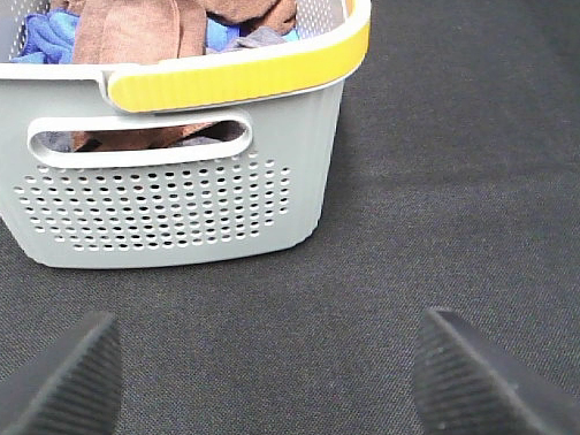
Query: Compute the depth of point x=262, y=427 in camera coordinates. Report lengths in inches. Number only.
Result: 13.7
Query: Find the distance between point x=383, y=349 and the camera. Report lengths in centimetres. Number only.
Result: 38.4
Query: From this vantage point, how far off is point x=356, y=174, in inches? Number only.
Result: 19.0
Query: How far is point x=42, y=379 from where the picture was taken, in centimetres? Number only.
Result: 8.7
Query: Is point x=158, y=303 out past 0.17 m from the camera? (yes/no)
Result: yes
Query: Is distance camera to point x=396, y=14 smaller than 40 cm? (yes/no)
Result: no
